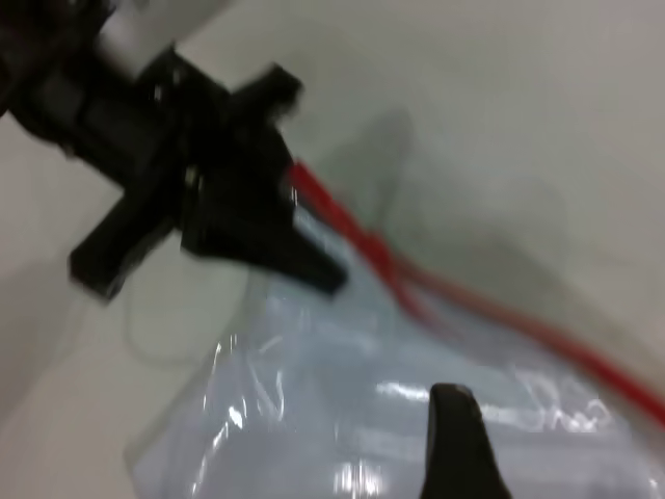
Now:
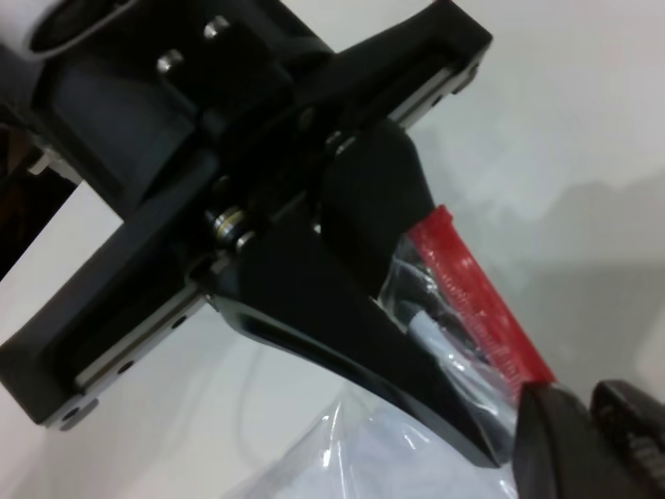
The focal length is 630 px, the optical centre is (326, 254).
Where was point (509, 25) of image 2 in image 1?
[311, 54]
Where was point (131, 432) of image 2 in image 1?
[17, 368]
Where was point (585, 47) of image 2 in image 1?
[359, 80]
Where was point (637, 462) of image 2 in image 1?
on the gripper
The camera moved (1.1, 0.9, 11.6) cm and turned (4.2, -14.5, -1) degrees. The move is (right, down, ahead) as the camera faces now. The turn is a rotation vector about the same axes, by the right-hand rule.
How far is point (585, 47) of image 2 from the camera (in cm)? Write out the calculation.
In image 1: (359, 80)
Lens distortion: small
Without the rotation = (359, 80) rotated by (-4.2, 14.5, 1) degrees = (525, 124)
Parallax in y = 124 − 47 = 77 px
Pixels from centre = 124 − 254 = -130 px
Depth = (focal length × move down − pixels from centre × move ahead) ÷ parallax = (630 × 0.9 − (-130) × 11.6) ÷ 77 = (567 − (-1508)) ÷ 77 = 2075 ÷ 77 = 26.9 cm
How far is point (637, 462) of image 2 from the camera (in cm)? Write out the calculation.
In image 1: it moves with the camera, so can't triangulate
Depth by eye ≈ 9.4 cm
